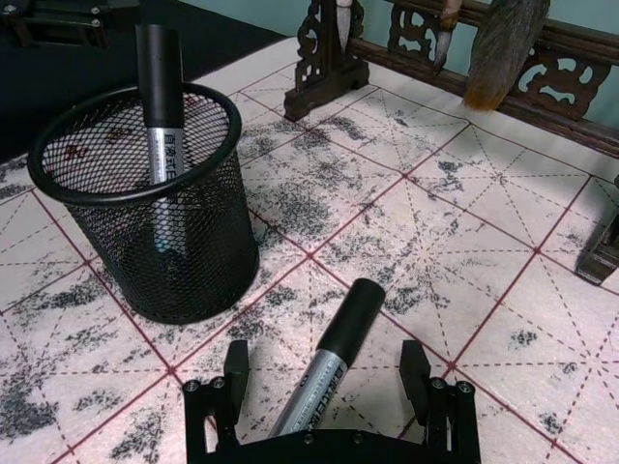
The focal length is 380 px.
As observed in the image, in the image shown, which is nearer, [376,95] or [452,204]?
[452,204]

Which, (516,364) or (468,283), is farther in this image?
(468,283)

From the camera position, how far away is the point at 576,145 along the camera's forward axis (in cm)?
30.6

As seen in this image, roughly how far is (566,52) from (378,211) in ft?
0.46

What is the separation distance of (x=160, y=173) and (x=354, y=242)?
0.409 feet

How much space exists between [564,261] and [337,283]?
140 millimetres

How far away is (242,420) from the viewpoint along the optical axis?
17.7 cm

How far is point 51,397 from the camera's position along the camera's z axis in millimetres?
184

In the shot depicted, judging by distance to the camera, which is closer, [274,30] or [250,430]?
[250,430]

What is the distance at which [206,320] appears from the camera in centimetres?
21.1

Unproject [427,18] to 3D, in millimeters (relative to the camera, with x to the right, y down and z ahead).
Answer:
(81, -147, 258)

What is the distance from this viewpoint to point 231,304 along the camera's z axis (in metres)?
0.22

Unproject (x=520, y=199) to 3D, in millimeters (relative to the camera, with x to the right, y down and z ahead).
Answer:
(149, -24, 266)

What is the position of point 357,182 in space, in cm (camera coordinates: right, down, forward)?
(3.5, -3.8, 28.3)

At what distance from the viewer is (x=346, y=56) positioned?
33.2 centimetres

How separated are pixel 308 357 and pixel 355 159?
16.5cm

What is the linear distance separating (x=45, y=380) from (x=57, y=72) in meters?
0.33

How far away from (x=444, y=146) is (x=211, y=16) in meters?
0.38

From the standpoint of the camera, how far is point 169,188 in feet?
0.45

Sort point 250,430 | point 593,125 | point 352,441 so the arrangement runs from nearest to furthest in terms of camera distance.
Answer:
point 352,441, point 250,430, point 593,125

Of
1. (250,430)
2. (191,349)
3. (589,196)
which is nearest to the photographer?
(250,430)

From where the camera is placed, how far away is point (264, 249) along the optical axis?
9.60 inches

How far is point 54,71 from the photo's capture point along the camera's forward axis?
0.39 m
